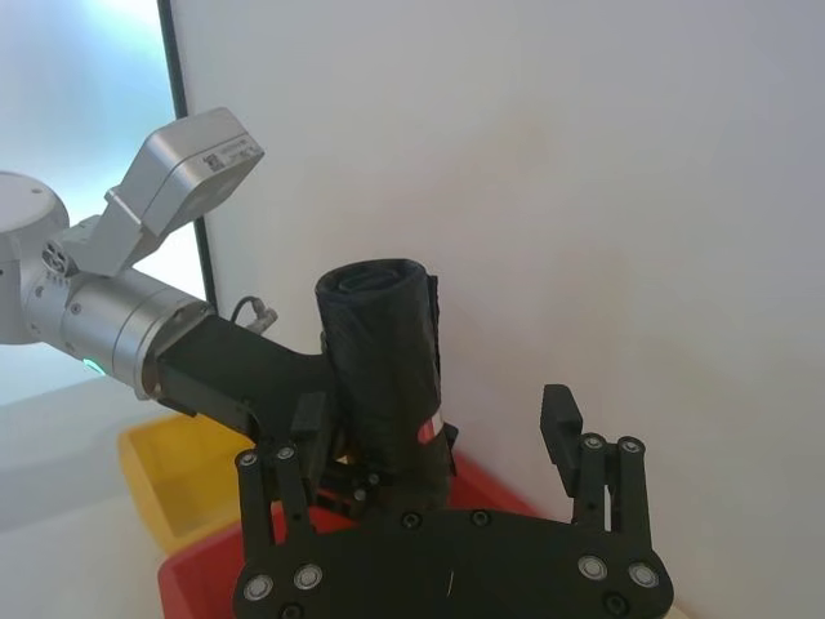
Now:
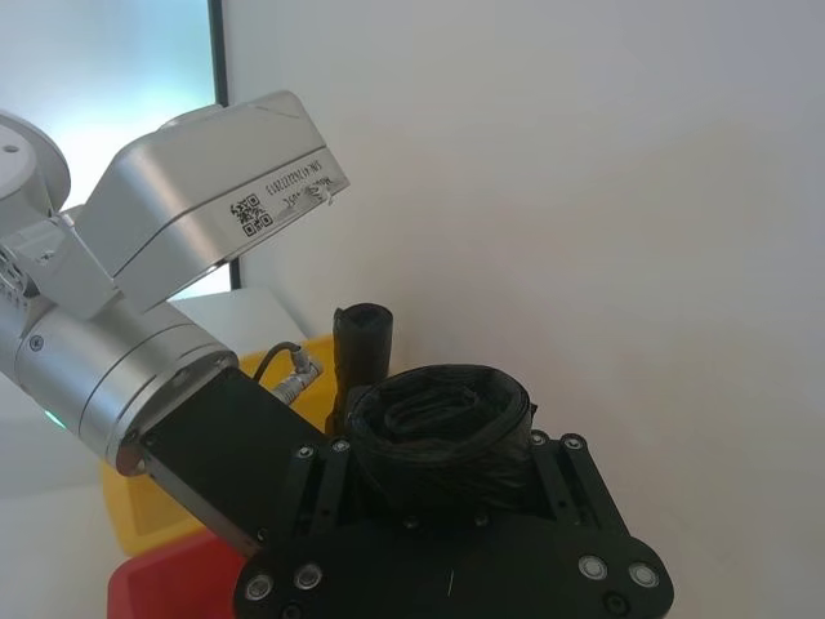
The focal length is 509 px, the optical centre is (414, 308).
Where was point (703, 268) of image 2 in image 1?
[592, 243]
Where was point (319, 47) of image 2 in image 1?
[277, 117]
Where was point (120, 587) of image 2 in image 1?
[168, 578]
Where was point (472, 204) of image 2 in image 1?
[422, 227]
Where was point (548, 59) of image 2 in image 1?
[462, 109]
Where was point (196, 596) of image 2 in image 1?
[229, 588]
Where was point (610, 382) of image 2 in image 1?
[546, 345]
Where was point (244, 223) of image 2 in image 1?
moved
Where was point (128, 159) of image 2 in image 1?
moved
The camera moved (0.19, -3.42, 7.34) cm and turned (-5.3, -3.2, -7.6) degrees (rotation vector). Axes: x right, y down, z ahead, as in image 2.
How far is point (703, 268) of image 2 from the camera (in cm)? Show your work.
In image 1: (592, 243)
Lens distortion: small
Without the rotation = (592, 243) rotated by (5.3, 3.2, 7.6) degrees = (638, 220)
Parallax in x = 638 - 703 = -65 px
Pixels from centre = 638 - 414 = 224 px
Depth = (focal length * move right - pixels from centre * move ahead) / parallax = (509 * 0.19 - 224 * 7.34) / (-65) = (96.71 - 1644.16) / (-65) = -1547.45 / (-65) = 23.8 cm
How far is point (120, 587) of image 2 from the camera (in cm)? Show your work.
In image 1: (168, 578)
Lens distortion: small
Without the rotation = (168, 578) rotated by (5.3, 3.2, 7.6) degrees = (183, 484)
Parallax in y = 484 - 587 = -103 px
Pixels from centre = 484 - 308 = 176 px
Depth = (focal length * move down - pixels from centre * move ahead) / parallax = (509 * (-3.42) - 176 * 7.34) / (-103) = (-1740.78 - 1291.84) / (-103) = -3032.62 / (-103) = 29.4 cm
